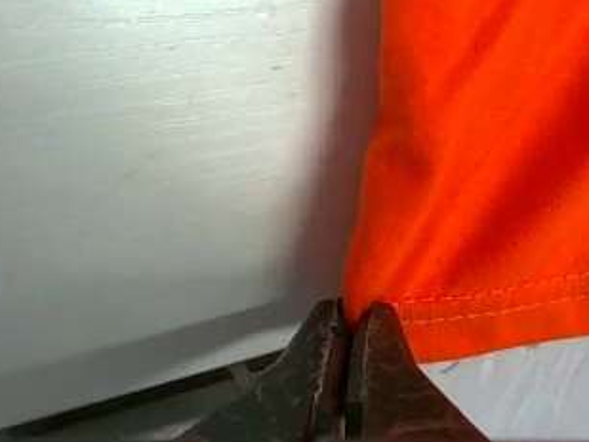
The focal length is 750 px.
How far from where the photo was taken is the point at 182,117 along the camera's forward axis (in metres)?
0.12

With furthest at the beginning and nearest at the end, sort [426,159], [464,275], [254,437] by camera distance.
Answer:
[464,275]
[426,159]
[254,437]

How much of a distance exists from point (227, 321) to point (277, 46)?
0.06m

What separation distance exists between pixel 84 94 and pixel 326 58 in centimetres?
4.0

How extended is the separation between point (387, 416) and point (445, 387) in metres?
0.11

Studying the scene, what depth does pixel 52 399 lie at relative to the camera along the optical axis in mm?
140

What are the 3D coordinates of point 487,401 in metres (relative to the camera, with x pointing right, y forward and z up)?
(0.054, 0.206, -0.051)

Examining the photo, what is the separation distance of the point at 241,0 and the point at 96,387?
0.07 m

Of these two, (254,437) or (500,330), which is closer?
(254,437)

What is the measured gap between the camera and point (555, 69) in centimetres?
14.5

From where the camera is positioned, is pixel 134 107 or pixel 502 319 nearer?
pixel 134 107

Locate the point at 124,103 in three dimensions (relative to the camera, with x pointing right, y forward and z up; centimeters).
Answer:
(-2.5, 11.6, 1.8)

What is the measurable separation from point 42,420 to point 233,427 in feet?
0.23

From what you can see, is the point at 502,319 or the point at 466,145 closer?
the point at 466,145

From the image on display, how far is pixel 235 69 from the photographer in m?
0.12

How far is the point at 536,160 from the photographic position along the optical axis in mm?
151

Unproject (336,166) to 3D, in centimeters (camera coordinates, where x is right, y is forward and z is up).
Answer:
(0.8, 14.1, 1.0)

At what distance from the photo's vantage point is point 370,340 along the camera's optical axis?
11.8 cm

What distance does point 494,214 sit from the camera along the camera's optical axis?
0.503 ft

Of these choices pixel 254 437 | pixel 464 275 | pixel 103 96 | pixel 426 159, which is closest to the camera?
pixel 254 437

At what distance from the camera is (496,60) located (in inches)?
5.31

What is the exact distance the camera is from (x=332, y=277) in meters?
0.16

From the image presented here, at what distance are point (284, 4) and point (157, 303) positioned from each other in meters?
0.06
